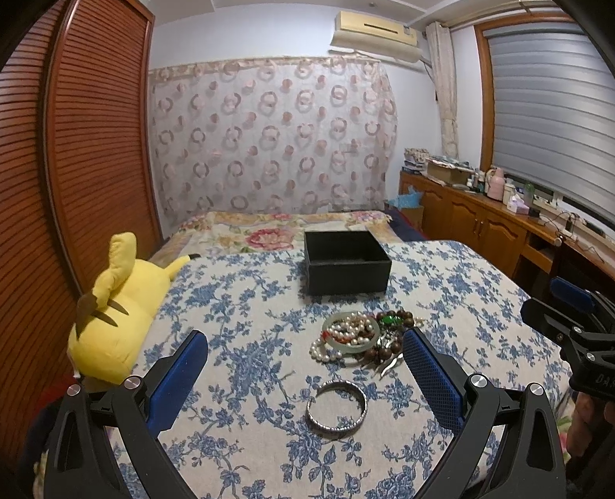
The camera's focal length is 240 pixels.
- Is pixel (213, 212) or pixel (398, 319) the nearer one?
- pixel (398, 319)
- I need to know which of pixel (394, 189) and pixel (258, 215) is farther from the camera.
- pixel (394, 189)
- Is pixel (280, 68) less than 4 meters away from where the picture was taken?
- yes
